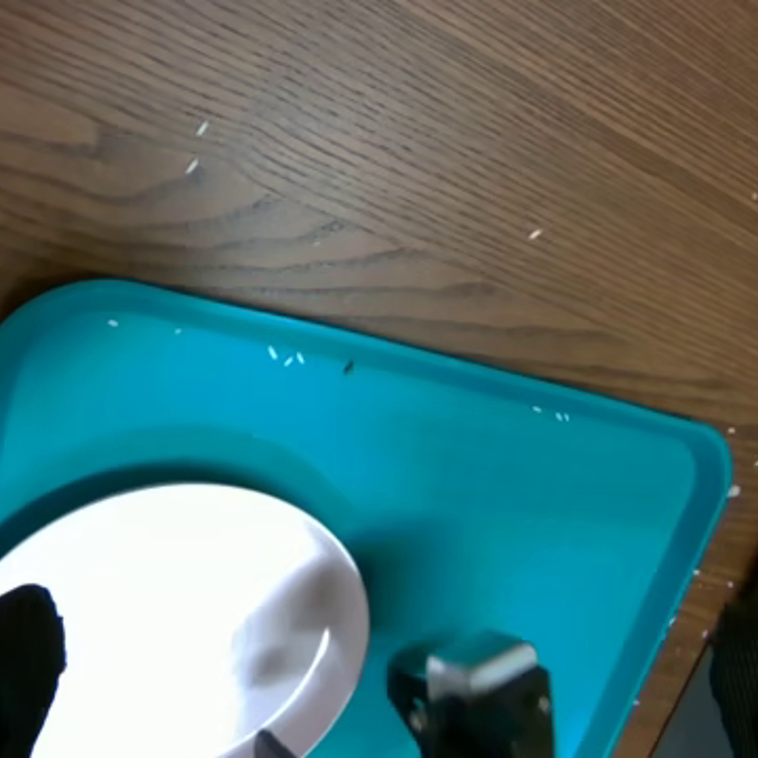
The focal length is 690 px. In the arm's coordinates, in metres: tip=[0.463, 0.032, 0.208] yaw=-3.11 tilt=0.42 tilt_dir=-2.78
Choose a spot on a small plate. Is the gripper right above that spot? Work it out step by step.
Small plate: at (203, 582)
Spot straight below the gripper: (189, 316)
Error right in the picture ≈ -0.004 m
Error up in the picture ≈ -0.122 m
Picture right, in the arm's axes = (cos(yaw), sin(yaw)) = (cos(-3.11), sin(-3.11)) = (-1.000, -0.032)
Picture up, in the arm's axes = (-sin(yaw), cos(yaw)) = (0.032, -1.000)
Move = error right · picture right + error up · picture up = -0.004 · (-1.000, -0.032) + (-0.122) · (0.032, -1.000) = (0.000, 0.122) m
Target = tip + move = (0.463, 0.032) + (0.000, 0.122) = (0.463, 0.154) m
Distance to move = √(0.000² + 0.122²) = 0.122 m
Lined up (within 0.02 m)? 0.122 ≥ 0.02, so no
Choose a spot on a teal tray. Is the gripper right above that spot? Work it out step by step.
Teal tray: at (516, 495)
Spot straight below the gripper: (189, 316)
Error right in the picture ≈ 0.165 m
Error up in the picture ≈ -0.115 m
Picture right, in the arm's axes = (cos(yaw), sin(yaw)) = (cos(-3.11), sin(-3.11)) = (-1.000, -0.032)
Picture up, in the arm's axes = (-sin(yaw), cos(yaw)) = (0.032, -1.000)
Move = error right · picture right + error up · picture up = 0.165 · (-1.000, -0.032) + (-0.115) · (0.032, -1.000) = (-0.169, 0.110) m
Target = tip + move = (0.463, 0.032) + (-0.169, 0.110) = (0.294, 0.142) m
Distance to move = √((-0.169)² + 0.110²) = 0.202 m
Lined up (within 0.02 m)? 0.202 ≥ 0.02, so no
